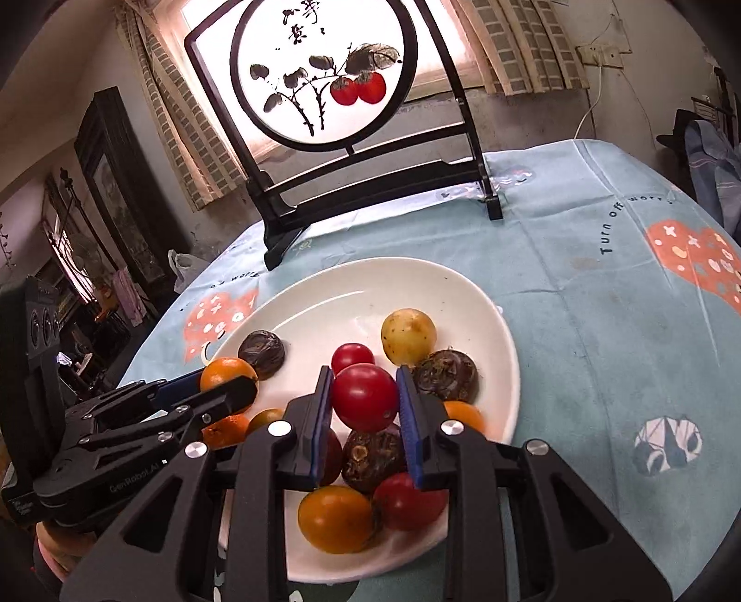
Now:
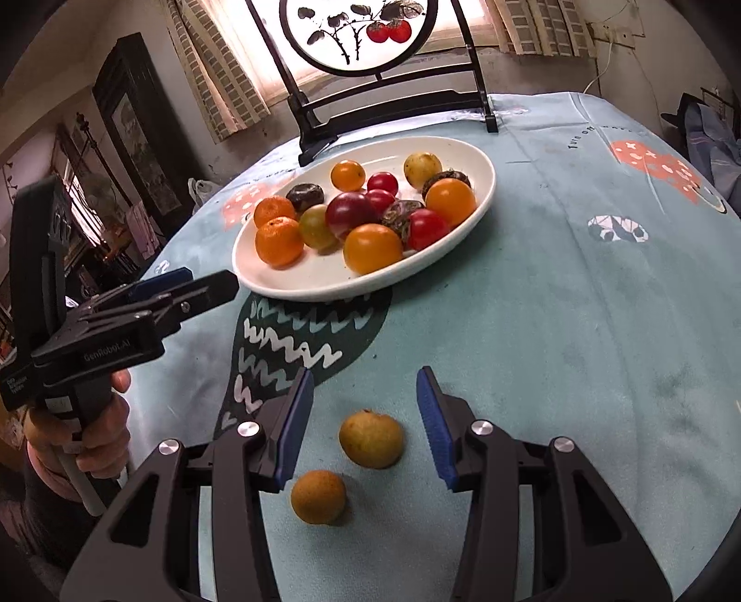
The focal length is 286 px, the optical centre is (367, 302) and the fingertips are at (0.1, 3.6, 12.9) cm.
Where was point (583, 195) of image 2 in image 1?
[630, 371]
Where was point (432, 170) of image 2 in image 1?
[421, 347]
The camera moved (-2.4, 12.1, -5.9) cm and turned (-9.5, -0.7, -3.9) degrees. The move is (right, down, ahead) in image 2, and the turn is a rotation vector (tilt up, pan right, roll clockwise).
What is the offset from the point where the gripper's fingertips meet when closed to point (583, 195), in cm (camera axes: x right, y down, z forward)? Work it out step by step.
In image 1: (630, 371)
Lens distortion: too large to triangulate
Depth: about 17.3 cm
Right of the camera: about 17.9 cm
Down from the camera: about -8.8 cm
From the fingertips = (right, down, depth) - fingertips = (17.9, -8.8, 17.3) - (0.1, 3.6, 12.9) = (17.8, -12.4, 4.4) cm
Is that point where the fingertips would close? no
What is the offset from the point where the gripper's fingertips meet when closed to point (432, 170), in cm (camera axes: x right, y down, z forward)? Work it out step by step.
In image 1: (421, 347)
Lens distortion: too large to triangulate
Depth: about 23.5 cm
Right of the camera: about 5.9 cm
Down from the camera: about -12.0 cm
From the fingertips = (right, down, depth) - fingertips = (5.9, -12.0, 23.5) - (0.1, 3.6, 12.9) = (5.8, -15.6, 10.6) cm
Is that point where the fingertips would close? no
